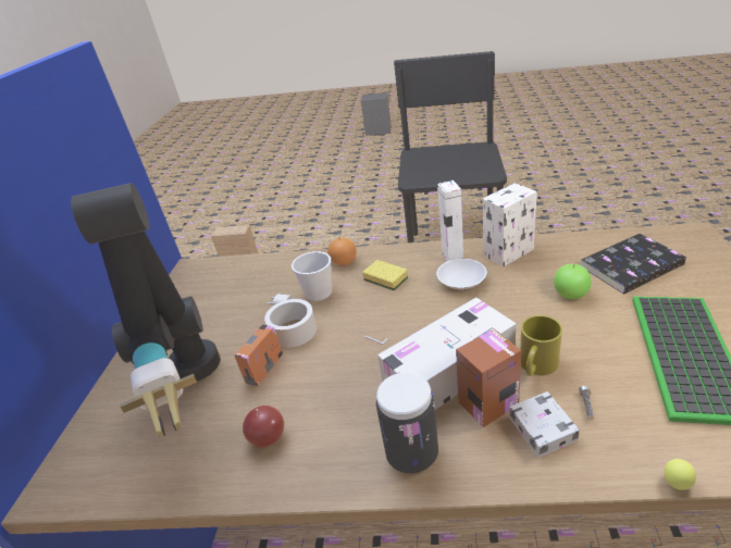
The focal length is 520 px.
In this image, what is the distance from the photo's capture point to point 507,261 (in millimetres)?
1156

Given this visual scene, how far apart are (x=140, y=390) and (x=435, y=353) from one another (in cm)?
44.3

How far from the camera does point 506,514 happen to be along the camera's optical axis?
2.349ft

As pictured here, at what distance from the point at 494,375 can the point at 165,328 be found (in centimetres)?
55.7

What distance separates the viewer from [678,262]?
105.3cm

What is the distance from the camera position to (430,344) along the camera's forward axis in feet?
2.866

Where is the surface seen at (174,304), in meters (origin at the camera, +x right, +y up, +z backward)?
(-0.321, -0.053, -0.907)

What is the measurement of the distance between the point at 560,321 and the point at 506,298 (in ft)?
0.412

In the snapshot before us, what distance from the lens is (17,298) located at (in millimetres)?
876

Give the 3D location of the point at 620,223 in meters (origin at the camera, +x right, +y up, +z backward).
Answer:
(1.263, 0.250, -2.452)

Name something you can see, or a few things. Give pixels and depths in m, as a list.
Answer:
- box (543, 424): 0.766 m
- ball (680, 474): 0.659 m
- jar (407, 422): 0.698 m
- book (632, 262): 1.069 m

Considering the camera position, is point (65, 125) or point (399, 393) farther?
point (65, 125)

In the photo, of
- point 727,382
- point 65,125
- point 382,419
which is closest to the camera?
point 382,419

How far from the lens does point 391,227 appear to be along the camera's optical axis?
107.30 inches

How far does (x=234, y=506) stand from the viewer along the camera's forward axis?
30.50 inches

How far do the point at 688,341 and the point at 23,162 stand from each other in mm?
1174

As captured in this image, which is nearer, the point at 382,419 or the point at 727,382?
the point at 382,419

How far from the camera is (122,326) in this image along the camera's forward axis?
890 millimetres
